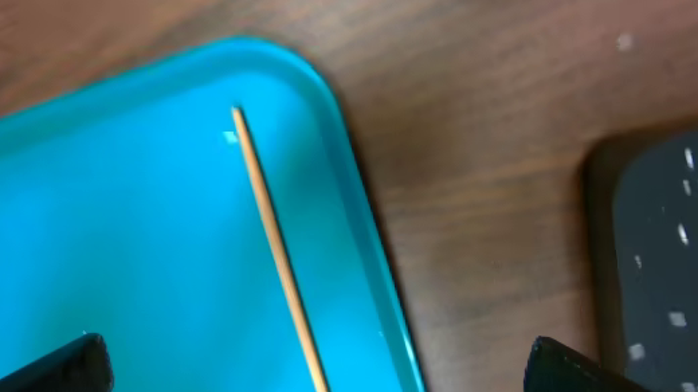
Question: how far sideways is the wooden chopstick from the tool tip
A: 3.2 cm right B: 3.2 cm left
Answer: B

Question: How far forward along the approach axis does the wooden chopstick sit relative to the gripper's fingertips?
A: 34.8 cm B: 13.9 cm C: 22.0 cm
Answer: B

